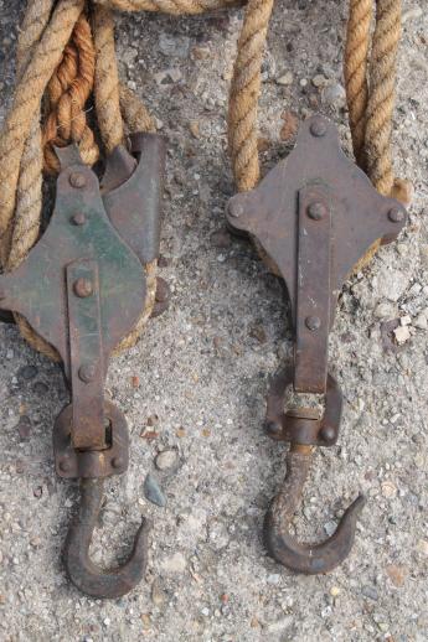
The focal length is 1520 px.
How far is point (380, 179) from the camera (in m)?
0.806
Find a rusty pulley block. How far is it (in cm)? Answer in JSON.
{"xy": [313, 273], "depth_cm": 79.6}
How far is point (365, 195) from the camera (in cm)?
80.0
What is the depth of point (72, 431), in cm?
79.3
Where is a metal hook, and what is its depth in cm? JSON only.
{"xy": [284, 516], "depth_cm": 80.7}
